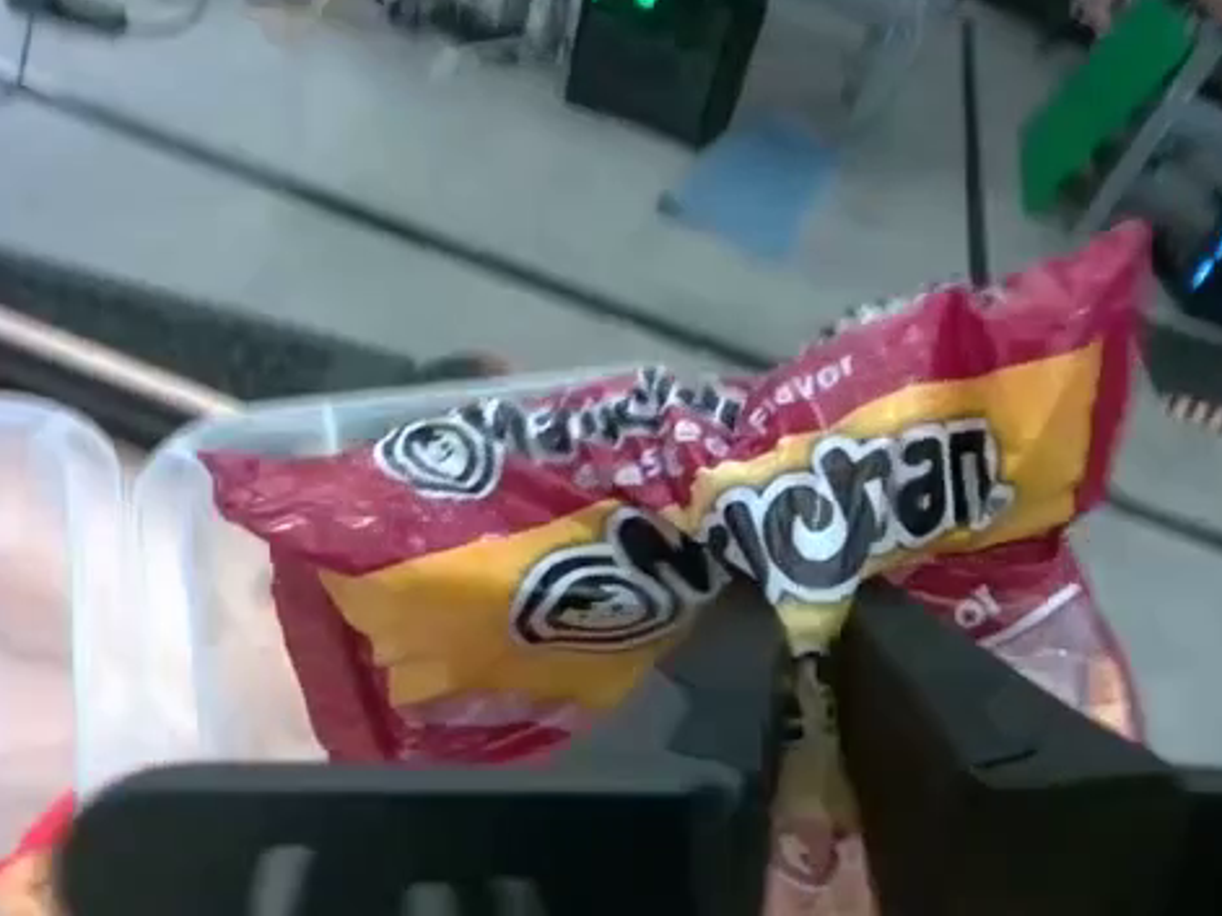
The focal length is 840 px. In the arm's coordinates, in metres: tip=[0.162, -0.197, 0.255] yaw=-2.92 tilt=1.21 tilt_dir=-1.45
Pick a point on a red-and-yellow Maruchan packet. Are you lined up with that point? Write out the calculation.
Red-and-yellow Maruchan packet: pixel (743, 543)
Where the gripper would land if lowered vertically: (808, 595)
Offset right in the picture ≈ -0.012 m
Offset up in the picture ≈ -0.004 m
Picture right, in the arm's axes = (cos(yaw), sin(yaw)) = (cos(-2.92), sin(-2.92)) = (-0.976, -0.220)
Picture up, in the arm's axes = (-sin(yaw), cos(yaw)) = (0.220, -0.976)
Move = offset right × picture right + offset up × picture up = -0.012 × (-0.976, -0.220) + (-0.004) × (0.220, -0.976) = (0.011, 0.007) m
Target = tip + move = (0.162, -0.197) + (0.011, 0.007) = (0.173, -0.190) m
Length of the move = √(0.011² + 0.007²) = 0.013 m
Lined up (within 0.02 m)? 0.013 < 0.02, so yes
